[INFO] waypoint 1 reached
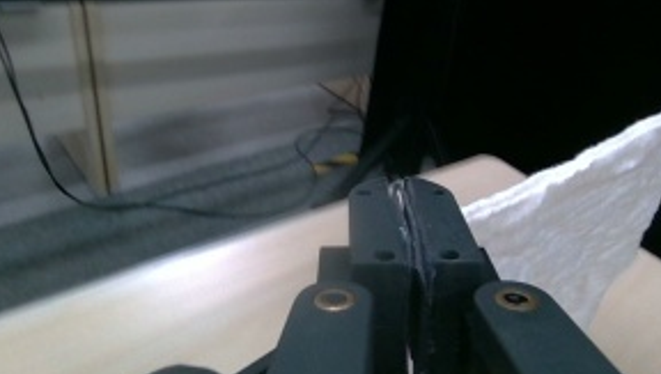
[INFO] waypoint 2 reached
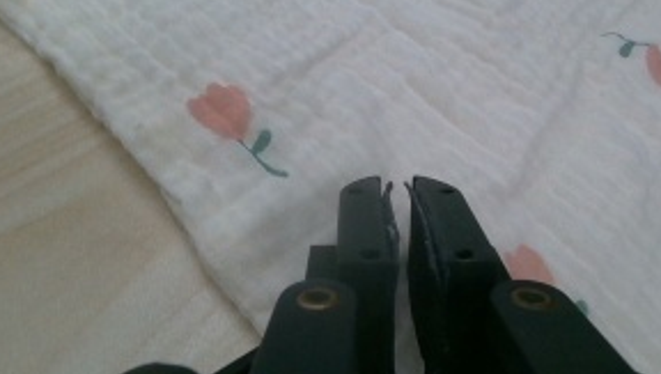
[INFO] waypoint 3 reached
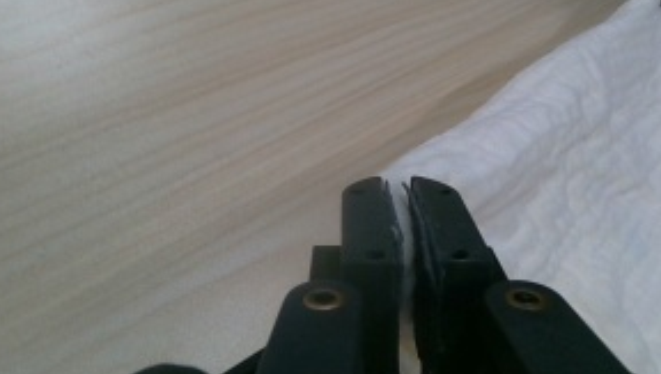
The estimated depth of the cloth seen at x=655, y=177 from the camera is 21 cm.
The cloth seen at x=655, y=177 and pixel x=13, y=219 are 23 cm apart.
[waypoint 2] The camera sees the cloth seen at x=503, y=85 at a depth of 15 cm.
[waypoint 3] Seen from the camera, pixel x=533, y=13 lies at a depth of 28 cm.
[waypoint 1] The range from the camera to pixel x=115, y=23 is 132 cm.
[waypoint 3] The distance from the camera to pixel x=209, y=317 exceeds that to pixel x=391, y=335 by 5 cm.
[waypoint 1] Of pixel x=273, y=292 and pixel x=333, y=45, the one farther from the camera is pixel x=333, y=45.
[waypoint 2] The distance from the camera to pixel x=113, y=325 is 10 cm.
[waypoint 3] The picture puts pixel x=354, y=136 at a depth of 18 cm.
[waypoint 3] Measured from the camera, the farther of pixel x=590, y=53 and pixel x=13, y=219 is pixel x=590, y=53.
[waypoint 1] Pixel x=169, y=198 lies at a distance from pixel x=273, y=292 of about 121 cm.
